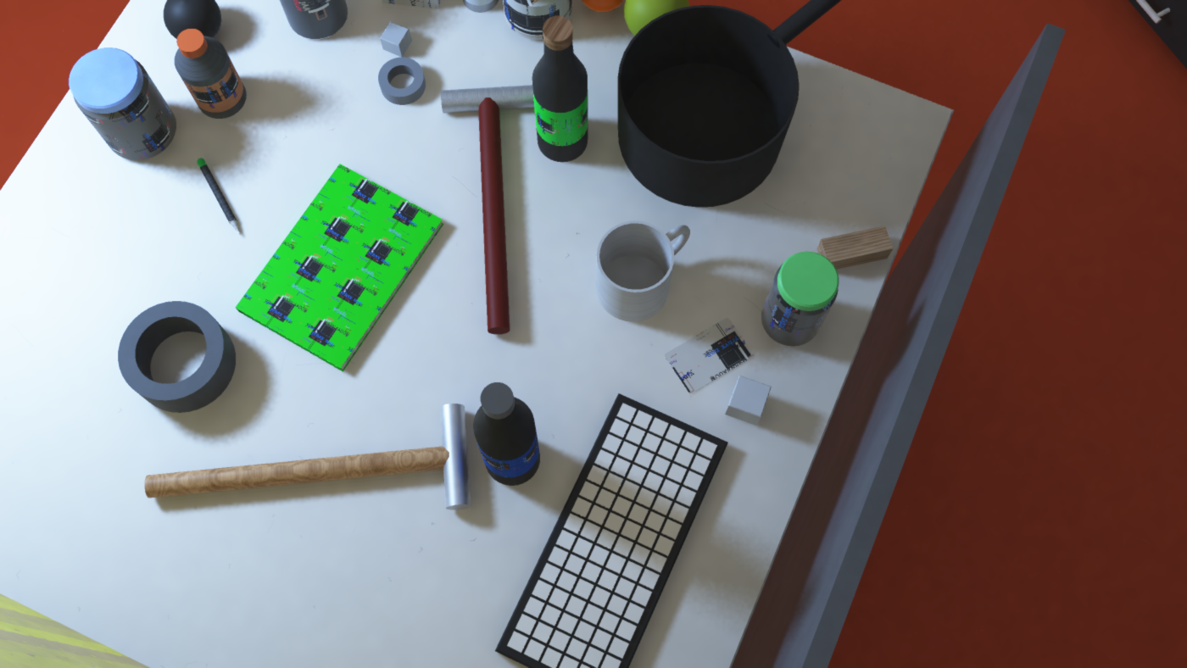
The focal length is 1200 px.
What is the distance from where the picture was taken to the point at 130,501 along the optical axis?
4.207ft

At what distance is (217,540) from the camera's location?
4.163 ft

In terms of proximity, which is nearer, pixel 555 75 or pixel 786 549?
pixel 555 75

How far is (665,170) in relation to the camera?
133.4 cm

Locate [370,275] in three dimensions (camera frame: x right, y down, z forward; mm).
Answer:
(-252, -65, 1355)

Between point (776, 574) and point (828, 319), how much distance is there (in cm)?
47.7

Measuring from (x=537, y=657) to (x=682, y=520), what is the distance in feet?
0.671

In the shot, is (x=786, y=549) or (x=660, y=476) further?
(x=786, y=549)

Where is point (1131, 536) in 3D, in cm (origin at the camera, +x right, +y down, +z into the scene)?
(84.3, 31.7, 188.5)

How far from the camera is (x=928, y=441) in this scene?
76.19 inches

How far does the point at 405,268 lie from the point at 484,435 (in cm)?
29.4

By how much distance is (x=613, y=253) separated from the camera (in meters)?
1.351

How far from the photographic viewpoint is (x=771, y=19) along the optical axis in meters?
2.198

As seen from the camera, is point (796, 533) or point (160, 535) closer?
point (160, 535)

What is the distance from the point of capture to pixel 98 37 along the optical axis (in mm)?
2181

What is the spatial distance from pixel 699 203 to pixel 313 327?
1.506ft

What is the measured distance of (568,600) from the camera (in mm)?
1235

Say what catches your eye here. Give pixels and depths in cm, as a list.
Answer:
- keyboard (614, 542): 125.5 cm
